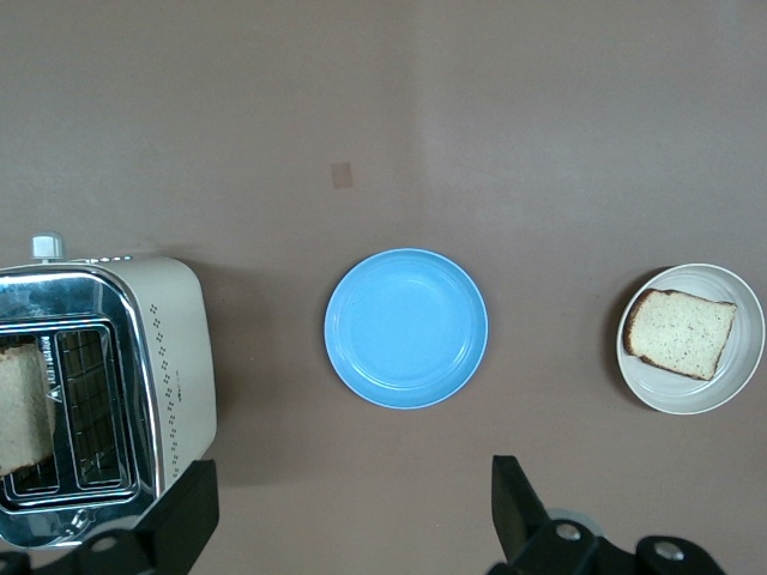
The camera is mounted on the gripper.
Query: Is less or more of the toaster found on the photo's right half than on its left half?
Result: Less.
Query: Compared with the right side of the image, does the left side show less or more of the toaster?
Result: More.
